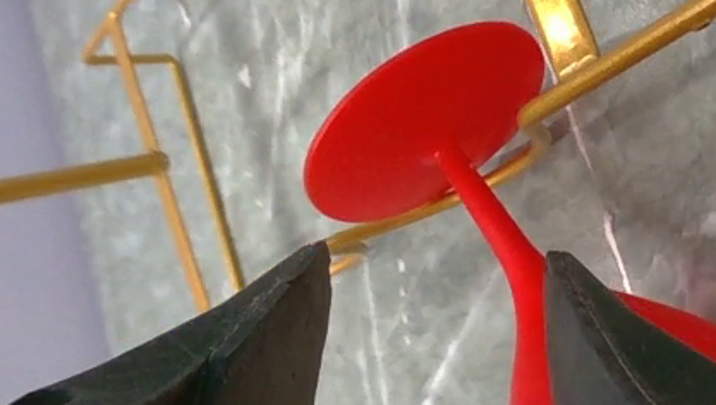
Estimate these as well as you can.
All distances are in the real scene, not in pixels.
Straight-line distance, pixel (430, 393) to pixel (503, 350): 5 cm.
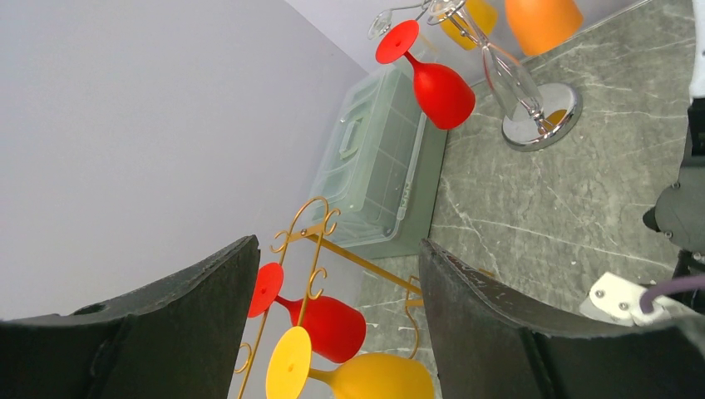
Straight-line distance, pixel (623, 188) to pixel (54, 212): 87 cm.
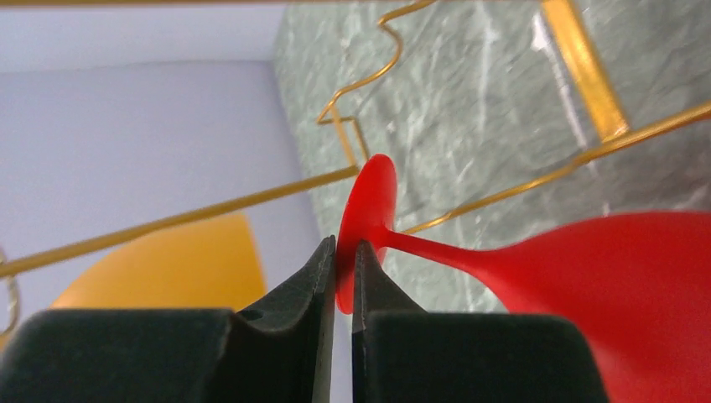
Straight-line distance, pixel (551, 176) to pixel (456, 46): 12 cm.
